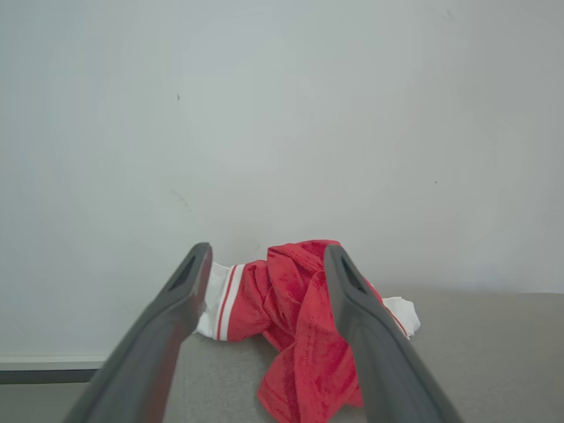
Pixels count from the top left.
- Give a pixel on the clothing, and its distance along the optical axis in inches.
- (x=302, y=335), 9.7 inches
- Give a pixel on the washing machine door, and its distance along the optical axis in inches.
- No washing machine door in view, so I can't say.
